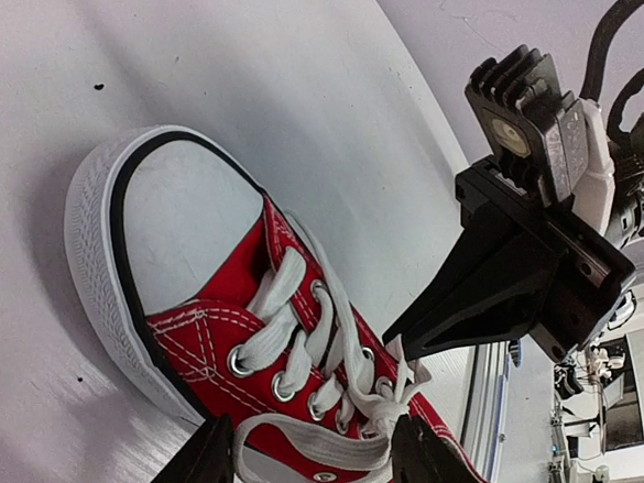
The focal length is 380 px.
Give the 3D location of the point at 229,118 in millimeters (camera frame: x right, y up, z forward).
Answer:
(-50, 66, 190)

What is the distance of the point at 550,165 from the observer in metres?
0.100

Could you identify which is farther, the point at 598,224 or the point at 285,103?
the point at 285,103

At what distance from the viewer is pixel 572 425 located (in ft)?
6.846

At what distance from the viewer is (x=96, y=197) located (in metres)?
0.085

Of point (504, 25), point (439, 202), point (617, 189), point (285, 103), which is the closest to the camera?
point (617, 189)

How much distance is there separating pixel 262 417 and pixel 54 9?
7.45 inches

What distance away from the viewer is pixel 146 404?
0.376 feet

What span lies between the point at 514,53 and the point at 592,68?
32 mm

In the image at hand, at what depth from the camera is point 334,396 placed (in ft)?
0.400

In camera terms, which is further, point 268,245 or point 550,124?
point 268,245

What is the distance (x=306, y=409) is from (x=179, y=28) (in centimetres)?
20.0

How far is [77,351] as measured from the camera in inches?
4.00

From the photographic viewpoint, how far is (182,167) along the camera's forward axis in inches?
4.02

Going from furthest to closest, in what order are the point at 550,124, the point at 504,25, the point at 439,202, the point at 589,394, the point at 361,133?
the point at 589,394 → the point at 504,25 → the point at 439,202 → the point at 361,133 → the point at 550,124

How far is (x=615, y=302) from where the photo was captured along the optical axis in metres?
0.124

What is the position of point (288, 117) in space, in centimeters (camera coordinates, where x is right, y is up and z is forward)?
(-2.1, 8.0, 23.3)

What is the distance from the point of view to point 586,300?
0.456 ft

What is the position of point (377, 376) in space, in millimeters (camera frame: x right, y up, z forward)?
(22, -53, 140)

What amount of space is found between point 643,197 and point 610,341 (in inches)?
124.04

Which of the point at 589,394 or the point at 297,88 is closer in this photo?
the point at 297,88

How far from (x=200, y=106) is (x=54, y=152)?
3.27 inches

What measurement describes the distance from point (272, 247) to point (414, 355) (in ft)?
0.282
